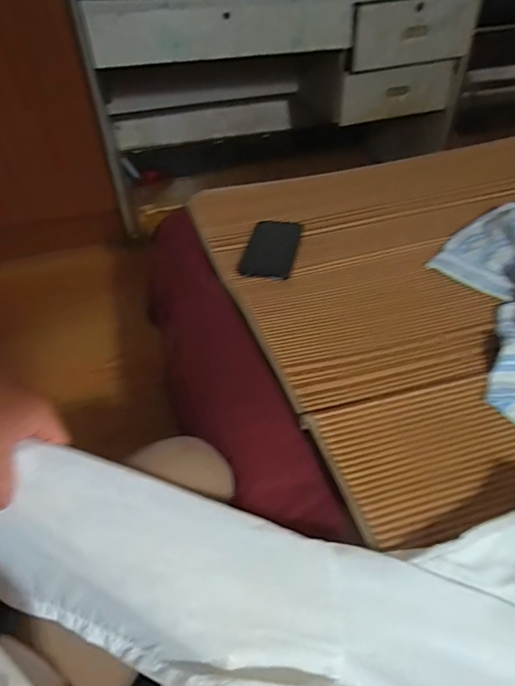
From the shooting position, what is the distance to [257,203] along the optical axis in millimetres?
806

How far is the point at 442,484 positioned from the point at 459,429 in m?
0.07

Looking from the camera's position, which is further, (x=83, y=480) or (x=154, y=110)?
(x=154, y=110)

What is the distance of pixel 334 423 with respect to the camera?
1.541 ft

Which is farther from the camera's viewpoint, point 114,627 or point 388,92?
point 388,92

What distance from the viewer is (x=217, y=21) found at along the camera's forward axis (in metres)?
1.14

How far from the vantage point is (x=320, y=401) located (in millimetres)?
491

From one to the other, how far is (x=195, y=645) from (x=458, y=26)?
1.59 meters

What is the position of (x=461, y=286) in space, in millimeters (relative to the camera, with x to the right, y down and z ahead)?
(297, -81, 647)

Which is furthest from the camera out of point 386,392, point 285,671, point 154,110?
point 154,110

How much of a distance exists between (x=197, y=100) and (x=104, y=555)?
1.66m

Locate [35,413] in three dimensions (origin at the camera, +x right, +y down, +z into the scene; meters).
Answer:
(-0.200, 0.063, 0.400)

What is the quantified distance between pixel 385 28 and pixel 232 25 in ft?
1.39

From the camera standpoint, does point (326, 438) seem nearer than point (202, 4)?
Yes

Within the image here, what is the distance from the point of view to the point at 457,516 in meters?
0.41

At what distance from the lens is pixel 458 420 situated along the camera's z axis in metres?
0.49

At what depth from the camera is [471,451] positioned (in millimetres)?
460

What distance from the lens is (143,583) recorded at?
338 mm

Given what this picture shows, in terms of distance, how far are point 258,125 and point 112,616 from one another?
194.7cm

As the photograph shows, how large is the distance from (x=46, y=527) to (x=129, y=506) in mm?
75

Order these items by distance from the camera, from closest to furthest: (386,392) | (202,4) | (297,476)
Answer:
(297,476) → (386,392) → (202,4)

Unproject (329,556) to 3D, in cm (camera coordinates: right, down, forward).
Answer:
(5.6, 16.5, 34.5)

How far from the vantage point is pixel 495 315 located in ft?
1.96
